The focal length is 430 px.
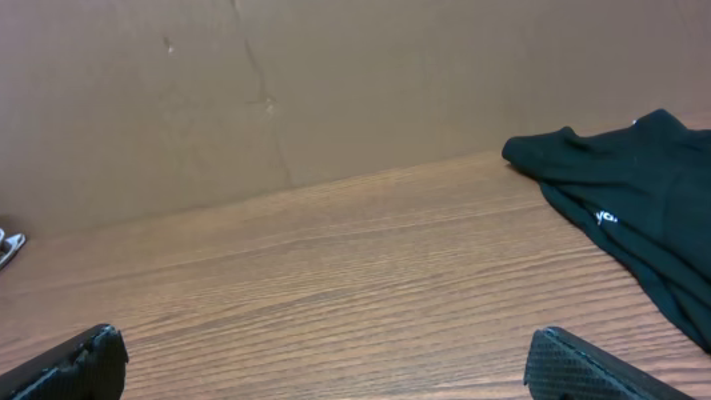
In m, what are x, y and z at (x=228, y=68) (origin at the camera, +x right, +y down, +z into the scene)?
(-0.168, -0.174, 0.558)

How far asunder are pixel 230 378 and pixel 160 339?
4.04 inches

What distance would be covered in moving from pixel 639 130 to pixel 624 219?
0.204 m

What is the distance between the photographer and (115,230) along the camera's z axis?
653 mm

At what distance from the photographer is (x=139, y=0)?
1.678 ft

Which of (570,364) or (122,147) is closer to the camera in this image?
(570,364)

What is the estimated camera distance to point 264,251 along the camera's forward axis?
505mm

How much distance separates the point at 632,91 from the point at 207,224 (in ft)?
1.977

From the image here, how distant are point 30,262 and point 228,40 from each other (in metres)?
0.447

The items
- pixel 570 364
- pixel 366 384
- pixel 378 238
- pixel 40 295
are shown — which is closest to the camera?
pixel 570 364

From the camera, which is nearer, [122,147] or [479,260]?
[479,260]

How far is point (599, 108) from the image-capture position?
1.975 feet

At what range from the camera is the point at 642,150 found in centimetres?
49.2

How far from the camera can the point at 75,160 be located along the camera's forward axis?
0.616 m

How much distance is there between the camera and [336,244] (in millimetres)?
486

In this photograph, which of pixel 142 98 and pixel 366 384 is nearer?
pixel 366 384

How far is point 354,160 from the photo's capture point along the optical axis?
62.9 cm

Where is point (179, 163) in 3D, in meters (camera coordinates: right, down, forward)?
(-0.261, -0.054, 0.623)

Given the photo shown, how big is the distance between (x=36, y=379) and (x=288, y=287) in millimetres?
375

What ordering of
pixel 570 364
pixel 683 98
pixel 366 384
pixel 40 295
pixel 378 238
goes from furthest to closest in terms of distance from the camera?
1. pixel 683 98
2. pixel 40 295
3. pixel 378 238
4. pixel 366 384
5. pixel 570 364

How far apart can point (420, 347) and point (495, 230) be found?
0.170 m

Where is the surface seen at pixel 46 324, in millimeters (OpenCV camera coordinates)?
(-346, 140, 459)

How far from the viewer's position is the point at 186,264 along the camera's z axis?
0.513 meters
